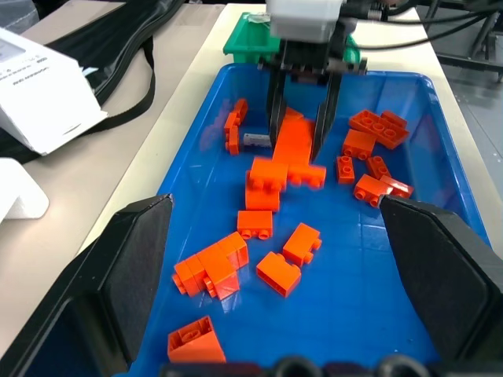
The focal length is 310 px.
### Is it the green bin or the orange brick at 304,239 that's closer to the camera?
orange brick

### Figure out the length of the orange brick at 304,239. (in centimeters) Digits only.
3.2

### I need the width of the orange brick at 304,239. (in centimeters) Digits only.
2.0

